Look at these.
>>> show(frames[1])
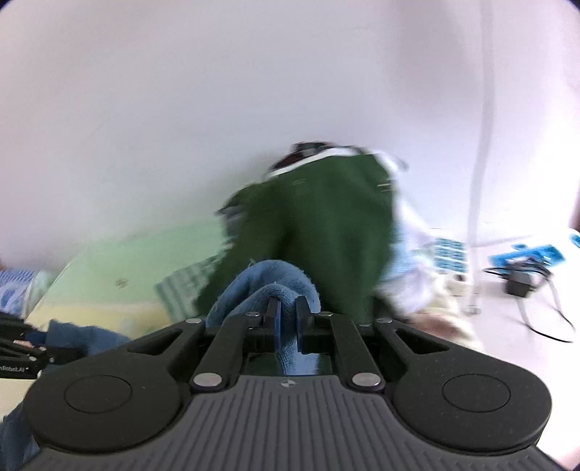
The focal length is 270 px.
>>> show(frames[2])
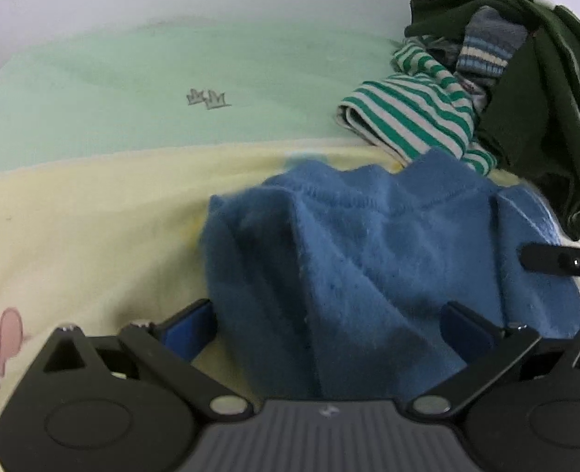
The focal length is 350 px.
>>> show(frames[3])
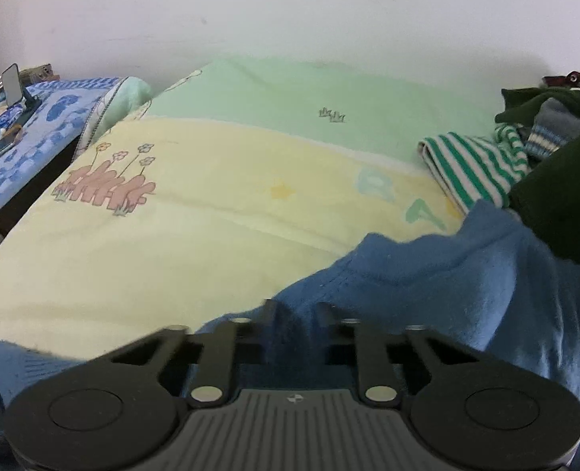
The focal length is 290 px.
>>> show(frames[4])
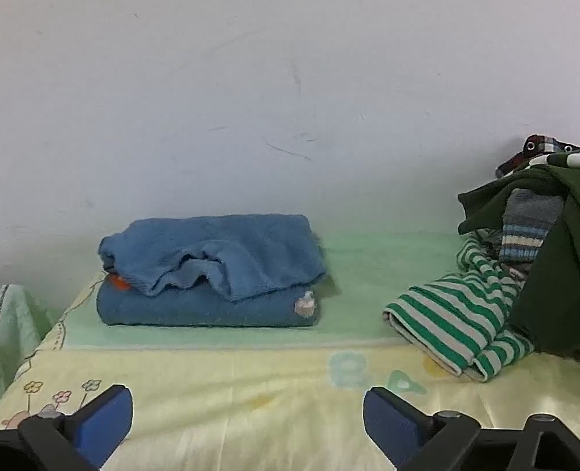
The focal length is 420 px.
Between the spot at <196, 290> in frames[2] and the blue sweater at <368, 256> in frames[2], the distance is 0.090 metres.
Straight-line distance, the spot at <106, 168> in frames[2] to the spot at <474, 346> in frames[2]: 0.212 metres.
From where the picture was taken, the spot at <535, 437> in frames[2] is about 0.042 metres away.
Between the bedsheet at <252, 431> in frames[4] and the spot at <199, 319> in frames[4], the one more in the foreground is the bedsheet at <252, 431> in frames[4].
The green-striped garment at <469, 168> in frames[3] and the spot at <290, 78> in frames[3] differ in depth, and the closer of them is the green-striped garment at <469, 168> in frames[3].
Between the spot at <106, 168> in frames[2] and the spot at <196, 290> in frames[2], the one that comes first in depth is the spot at <196, 290> in frames[2].
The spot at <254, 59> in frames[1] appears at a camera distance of 0.402 metres.
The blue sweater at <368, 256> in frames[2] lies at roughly 0.180 metres from the camera.
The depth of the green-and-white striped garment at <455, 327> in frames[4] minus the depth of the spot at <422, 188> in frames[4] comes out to -0.180 metres.
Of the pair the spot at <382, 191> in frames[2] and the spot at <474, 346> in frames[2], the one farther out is the spot at <382, 191> in frames[2].
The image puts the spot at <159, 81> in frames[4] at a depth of 0.481 metres.
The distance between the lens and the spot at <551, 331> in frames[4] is 0.335 metres.
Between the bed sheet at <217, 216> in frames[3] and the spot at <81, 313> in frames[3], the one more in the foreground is the spot at <81, 313> in frames[3].
